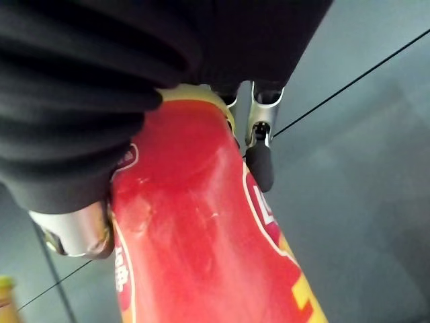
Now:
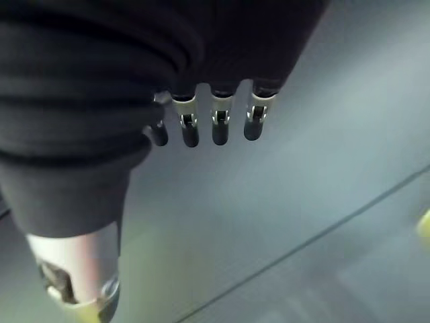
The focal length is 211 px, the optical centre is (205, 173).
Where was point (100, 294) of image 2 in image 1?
moved
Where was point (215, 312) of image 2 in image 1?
[299, 161]
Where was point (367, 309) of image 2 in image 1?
out of view
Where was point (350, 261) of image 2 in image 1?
out of view
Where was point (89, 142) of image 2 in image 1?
on the gripper
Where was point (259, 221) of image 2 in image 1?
[355, 60]
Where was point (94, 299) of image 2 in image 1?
moved
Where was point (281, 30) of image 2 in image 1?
on the gripper
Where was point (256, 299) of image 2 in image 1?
[347, 144]
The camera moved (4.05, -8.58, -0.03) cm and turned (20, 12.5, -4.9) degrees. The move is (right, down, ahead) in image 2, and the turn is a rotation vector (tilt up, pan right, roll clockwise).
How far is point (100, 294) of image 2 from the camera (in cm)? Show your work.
Match in image 1: it moved, so can't triangulate
Depth ≈ 10.7 cm
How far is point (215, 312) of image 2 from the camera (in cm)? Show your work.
Match in image 1: (299, 161)
Lens distortion: small
With the camera's turn undone = (299, 161) rotated by (-20, -12.5, 4.9) degrees = (248, 241)
Disparity in y = 241 − 312 = -71 px
Pixels from centre = 241 − 173 = 68 px
Depth = (focal length × move down − pixels from centre × move ahead) / disparity = (211 × (-8.58) − 68 × (-0.03)) / (-71) = (-1810.38 − (-2.04)) / (-71) = -1808.34 / (-71) = 25.5 cm
